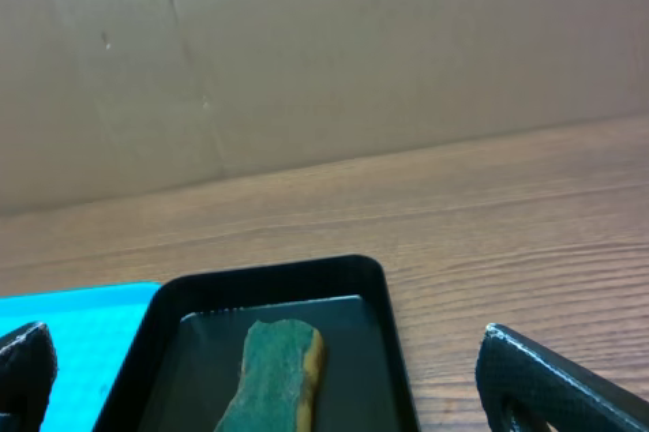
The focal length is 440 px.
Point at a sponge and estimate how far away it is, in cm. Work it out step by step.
Location: (284, 345)
Edge pixels: (241, 373), (316, 387)
Size in pixels = √((316 - 241)² + (387 - 373)²) = 76 px
Actual size ≈ 4.9 cm
Depth = focal length · actual size / size in pixels = 440 · 4.9 / 76 = 28.4 cm
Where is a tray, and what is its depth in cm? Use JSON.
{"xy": [175, 386], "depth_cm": 32.3}
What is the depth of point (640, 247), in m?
0.350
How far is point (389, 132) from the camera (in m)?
0.605
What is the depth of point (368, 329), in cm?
32.8
